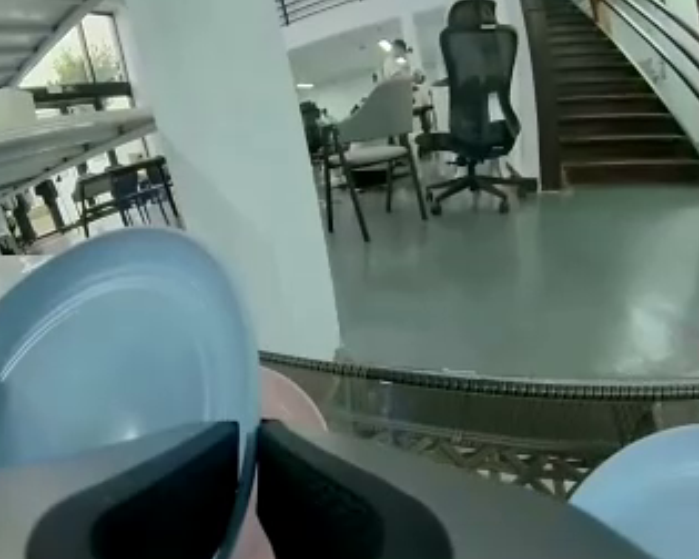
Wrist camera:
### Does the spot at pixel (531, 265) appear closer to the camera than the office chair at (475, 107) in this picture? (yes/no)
yes

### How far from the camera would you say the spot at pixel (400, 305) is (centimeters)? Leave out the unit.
119

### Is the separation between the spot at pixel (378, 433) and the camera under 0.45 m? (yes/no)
yes

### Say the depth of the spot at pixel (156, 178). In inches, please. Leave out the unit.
136

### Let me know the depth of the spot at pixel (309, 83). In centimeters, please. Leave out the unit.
626

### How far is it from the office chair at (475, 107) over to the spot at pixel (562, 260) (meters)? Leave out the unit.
0.96

